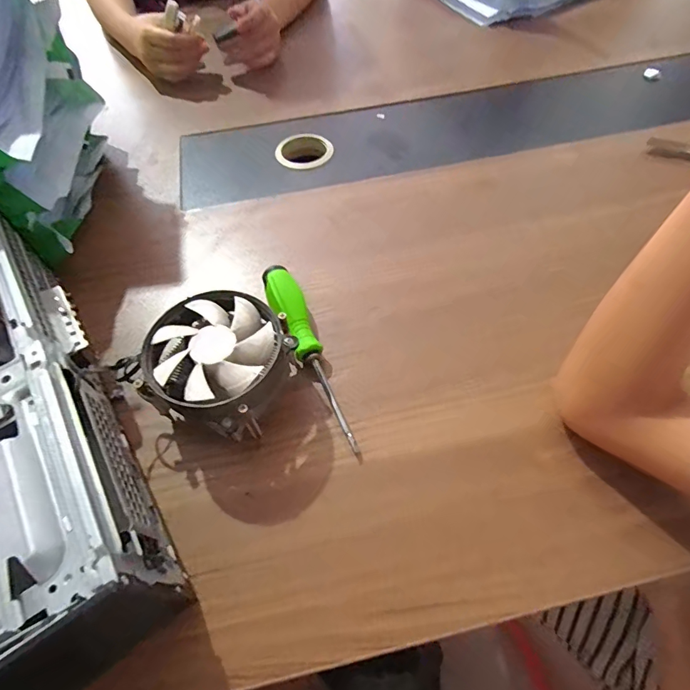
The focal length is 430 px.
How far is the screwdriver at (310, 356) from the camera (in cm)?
34.9
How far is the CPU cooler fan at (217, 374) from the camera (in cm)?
32.3
